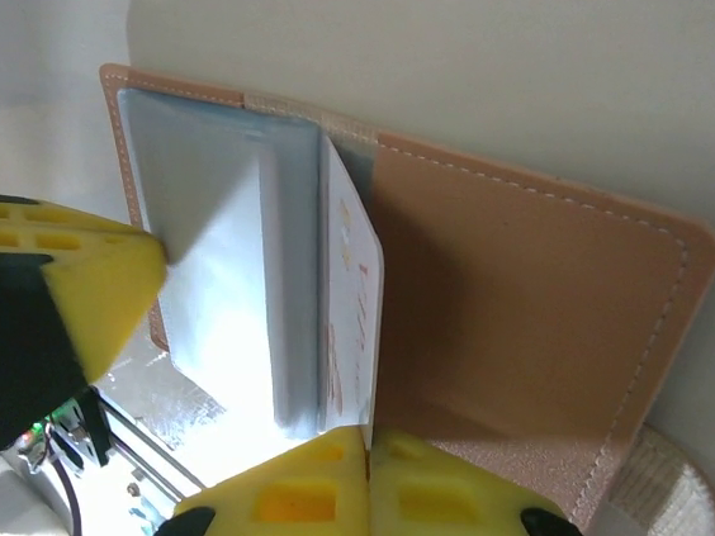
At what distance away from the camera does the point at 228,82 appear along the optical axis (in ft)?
0.408

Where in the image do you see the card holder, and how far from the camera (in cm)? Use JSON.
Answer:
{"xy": [529, 300], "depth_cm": 9.3}

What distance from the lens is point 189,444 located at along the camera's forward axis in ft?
0.792

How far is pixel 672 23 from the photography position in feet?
0.218

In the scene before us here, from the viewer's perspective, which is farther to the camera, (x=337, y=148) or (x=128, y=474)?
(x=128, y=474)

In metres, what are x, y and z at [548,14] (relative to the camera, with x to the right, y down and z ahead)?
(0.029, -0.038, 0.075)

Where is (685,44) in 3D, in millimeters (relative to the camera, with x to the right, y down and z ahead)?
(44, -30, 67)

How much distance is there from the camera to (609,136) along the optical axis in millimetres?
76

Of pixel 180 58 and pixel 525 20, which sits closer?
pixel 525 20

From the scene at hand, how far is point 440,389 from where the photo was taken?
4.62 inches

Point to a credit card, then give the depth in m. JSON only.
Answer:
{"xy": [354, 289], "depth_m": 0.102}

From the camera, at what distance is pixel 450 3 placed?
8.4cm

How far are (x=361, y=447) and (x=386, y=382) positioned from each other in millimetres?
47

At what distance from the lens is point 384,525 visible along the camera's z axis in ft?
0.194

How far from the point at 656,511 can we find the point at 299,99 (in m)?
0.112

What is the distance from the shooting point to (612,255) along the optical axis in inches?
3.16

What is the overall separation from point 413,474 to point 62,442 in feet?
1.349

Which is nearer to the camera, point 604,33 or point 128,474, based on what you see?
point 604,33

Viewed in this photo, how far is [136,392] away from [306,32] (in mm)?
220
